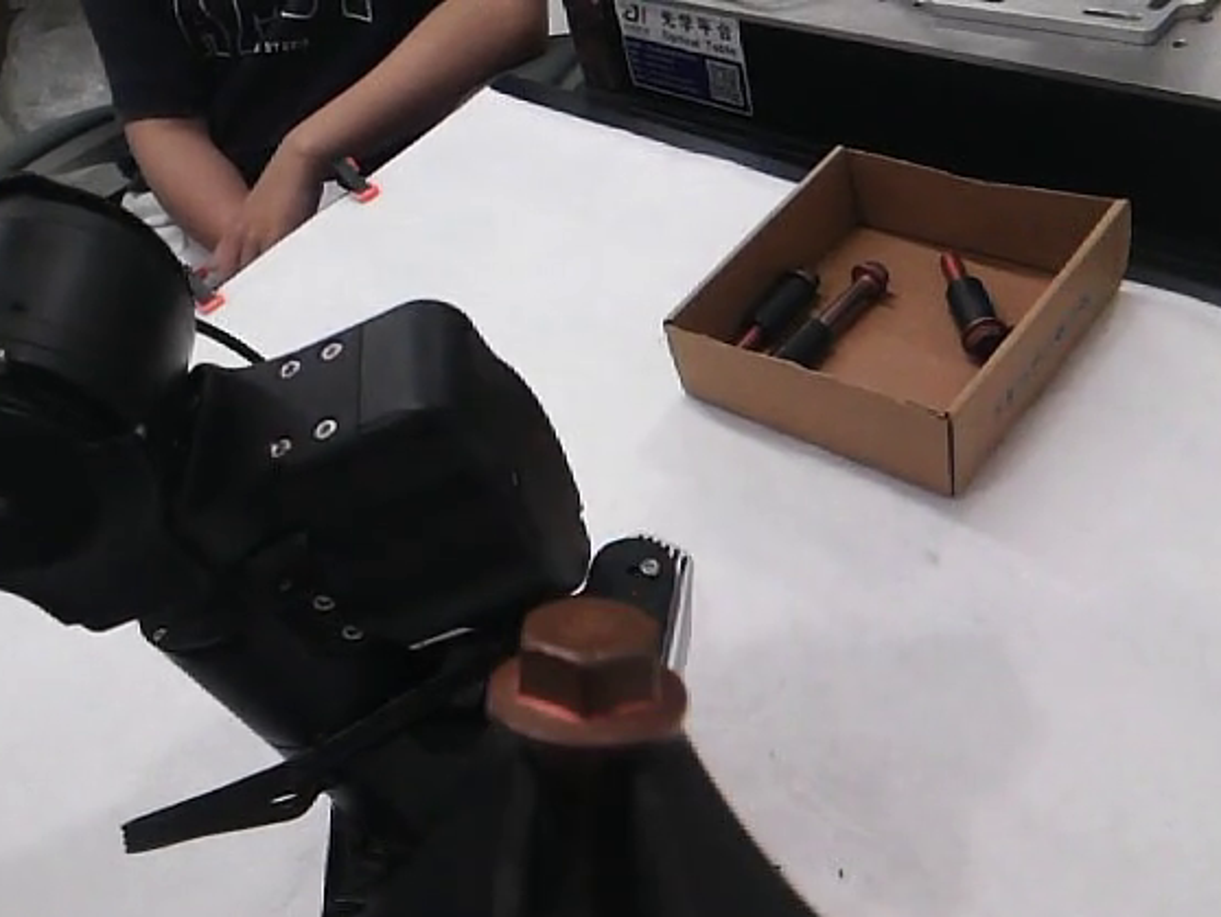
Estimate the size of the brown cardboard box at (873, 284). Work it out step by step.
Actual size ~ 15.2 cm
Opposite edges: (749, 236), (1065, 360)
Size in the image = sqrt((1065 - 749)**2 + (360 - 236)**2) = 339 px
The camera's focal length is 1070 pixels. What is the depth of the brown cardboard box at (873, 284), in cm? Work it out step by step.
Distance from the camera = focal length * actual size / size in the image = 1070 * 15.2 / 339 = 48.0 cm
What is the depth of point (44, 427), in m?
0.203
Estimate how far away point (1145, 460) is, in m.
0.435
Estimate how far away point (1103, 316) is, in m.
0.486
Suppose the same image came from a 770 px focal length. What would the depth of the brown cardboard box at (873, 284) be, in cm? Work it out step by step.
Distance from the camera = focal length * actual size / size in the image = 770 * 15.2 / 339 = 34.5 cm
